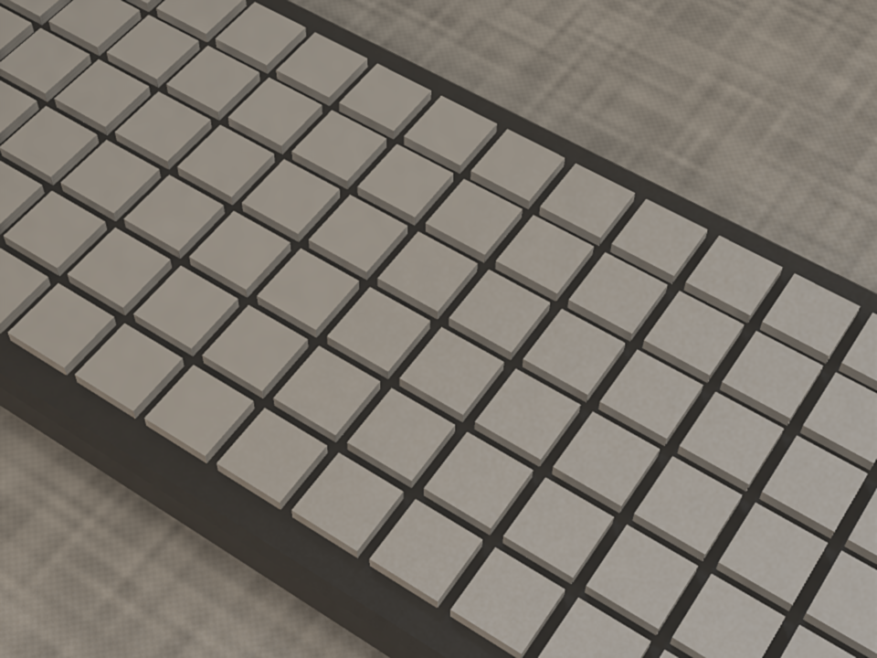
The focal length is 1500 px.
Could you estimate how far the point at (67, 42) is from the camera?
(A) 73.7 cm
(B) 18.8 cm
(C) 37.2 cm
C
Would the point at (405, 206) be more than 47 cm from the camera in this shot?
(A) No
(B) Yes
A
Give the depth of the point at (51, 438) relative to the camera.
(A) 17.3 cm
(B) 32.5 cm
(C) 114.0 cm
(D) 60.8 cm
B
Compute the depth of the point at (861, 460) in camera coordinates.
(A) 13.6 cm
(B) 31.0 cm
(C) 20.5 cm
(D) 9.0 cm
B
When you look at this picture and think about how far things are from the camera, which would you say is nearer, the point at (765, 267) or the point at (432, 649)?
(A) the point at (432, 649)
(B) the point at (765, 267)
A
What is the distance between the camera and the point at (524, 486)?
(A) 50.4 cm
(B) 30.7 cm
B
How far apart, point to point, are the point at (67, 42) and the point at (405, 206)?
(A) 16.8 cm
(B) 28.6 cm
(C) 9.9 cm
C
